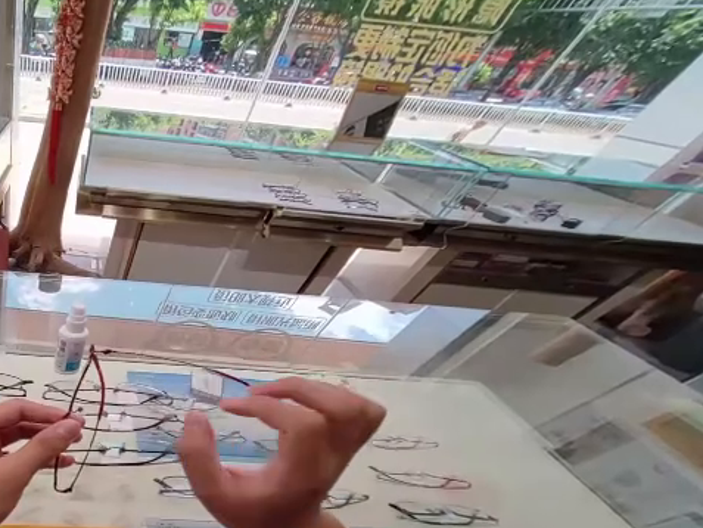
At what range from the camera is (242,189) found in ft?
7.53

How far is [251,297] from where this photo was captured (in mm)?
3492

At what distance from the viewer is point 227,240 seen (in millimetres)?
2305

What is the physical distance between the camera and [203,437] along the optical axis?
0.25 meters

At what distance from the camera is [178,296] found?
2957mm

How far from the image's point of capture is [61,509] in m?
0.43

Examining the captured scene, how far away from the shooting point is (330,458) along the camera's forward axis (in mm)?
247
